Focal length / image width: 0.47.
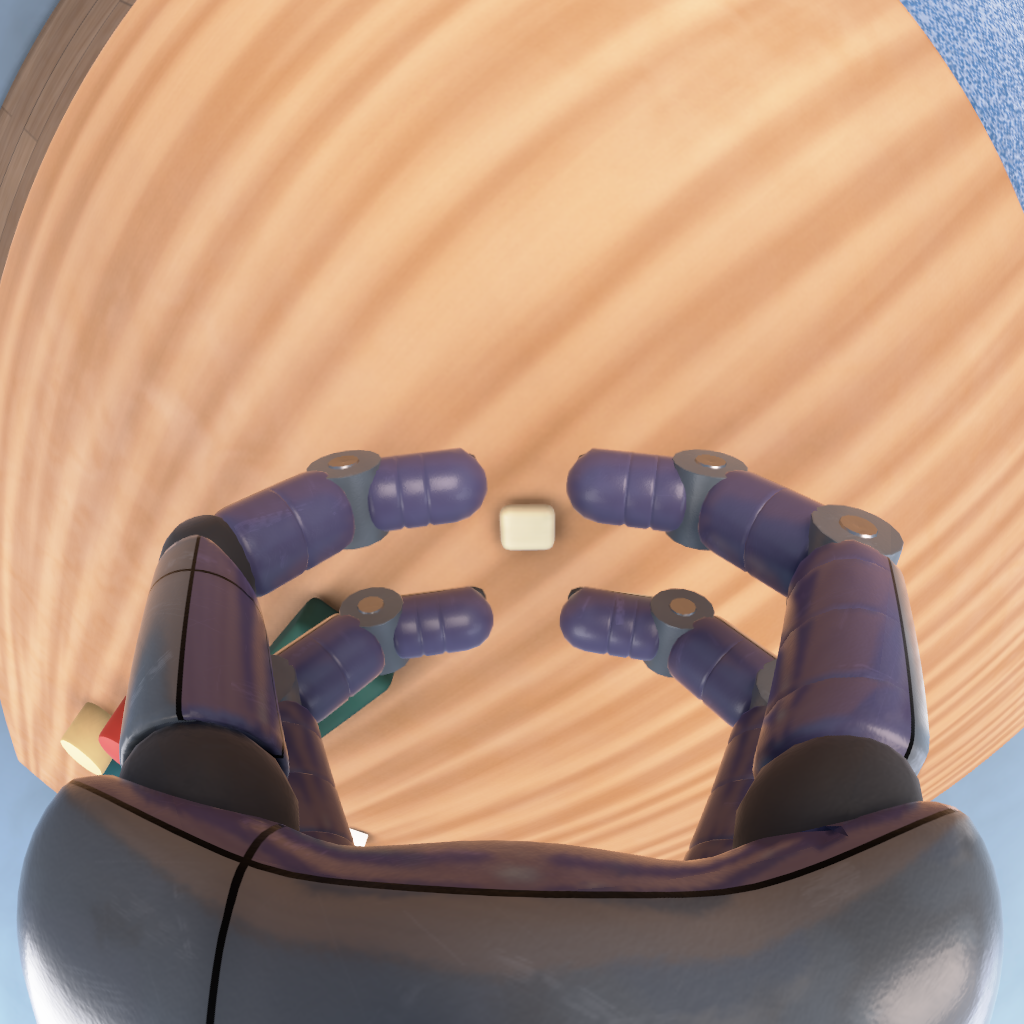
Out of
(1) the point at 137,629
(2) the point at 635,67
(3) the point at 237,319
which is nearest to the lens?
(2) the point at 635,67

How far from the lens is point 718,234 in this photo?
0.14 meters

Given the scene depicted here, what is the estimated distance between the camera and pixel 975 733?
30.3cm

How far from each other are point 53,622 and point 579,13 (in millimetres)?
497

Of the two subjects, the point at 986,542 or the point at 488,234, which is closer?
the point at 488,234

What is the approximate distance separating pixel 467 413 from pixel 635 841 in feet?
1.28

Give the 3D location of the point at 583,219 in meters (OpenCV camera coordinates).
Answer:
(0.024, -0.099, 0.141)

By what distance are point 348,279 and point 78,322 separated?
15.1 centimetres

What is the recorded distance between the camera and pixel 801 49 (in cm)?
9.7

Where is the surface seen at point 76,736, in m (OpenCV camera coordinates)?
(-0.387, 0.200, 0.271)

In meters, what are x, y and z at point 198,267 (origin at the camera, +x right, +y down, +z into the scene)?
(-0.125, -0.098, 0.147)

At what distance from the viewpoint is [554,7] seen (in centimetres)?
10.1

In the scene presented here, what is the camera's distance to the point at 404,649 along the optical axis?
0.435 ft

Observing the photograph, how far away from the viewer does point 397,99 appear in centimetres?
12.0

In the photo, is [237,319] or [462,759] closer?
[237,319]

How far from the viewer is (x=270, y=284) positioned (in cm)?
15.3

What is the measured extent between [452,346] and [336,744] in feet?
0.86

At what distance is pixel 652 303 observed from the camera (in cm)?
15.4

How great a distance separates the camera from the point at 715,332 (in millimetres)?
157

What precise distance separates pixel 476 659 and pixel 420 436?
0.12 metres

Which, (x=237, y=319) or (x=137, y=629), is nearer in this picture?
(x=237, y=319)

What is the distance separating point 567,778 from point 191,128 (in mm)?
409

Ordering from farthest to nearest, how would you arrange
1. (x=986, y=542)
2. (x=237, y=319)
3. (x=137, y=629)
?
(x=137, y=629) > (x=986, y=542) > (x=237, y=319)
